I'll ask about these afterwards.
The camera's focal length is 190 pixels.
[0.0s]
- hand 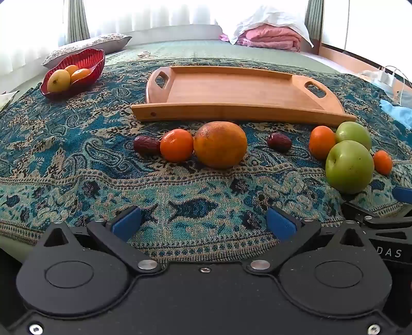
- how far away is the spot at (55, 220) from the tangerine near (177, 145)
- 0.139 metres
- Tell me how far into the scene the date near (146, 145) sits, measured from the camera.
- 0.194 metres
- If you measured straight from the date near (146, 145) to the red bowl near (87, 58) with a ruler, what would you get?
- 0.539 metres
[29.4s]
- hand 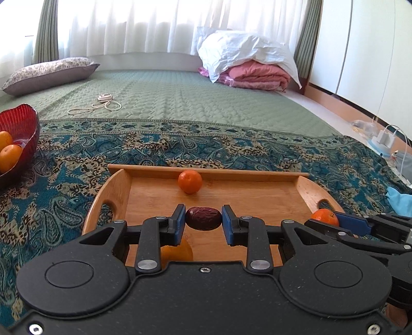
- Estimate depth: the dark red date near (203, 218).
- 0.129 metres
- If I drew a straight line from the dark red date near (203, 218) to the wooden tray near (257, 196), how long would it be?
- 0.198 metres
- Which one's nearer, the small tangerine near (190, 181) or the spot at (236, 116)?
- The small tangerine near (190, 181)
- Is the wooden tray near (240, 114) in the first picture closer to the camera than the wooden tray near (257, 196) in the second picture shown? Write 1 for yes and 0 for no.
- 1
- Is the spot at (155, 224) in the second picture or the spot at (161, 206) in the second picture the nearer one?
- The spot at (155, 224) in the second picture
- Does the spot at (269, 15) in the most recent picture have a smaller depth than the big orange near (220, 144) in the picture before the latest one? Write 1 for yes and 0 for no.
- 0
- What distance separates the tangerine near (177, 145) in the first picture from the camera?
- 0.186 metres
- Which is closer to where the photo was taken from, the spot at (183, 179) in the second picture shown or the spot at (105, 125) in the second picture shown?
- The spot at (183, 179) in the second picture shown
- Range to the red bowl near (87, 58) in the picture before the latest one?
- 0.478 metres
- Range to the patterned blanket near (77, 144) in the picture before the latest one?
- 0.207 metres
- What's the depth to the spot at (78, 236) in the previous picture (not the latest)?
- 0.077 metres
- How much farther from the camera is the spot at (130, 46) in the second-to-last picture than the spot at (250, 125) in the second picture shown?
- 0.684 metres
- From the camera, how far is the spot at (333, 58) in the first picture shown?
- 1.182 metres
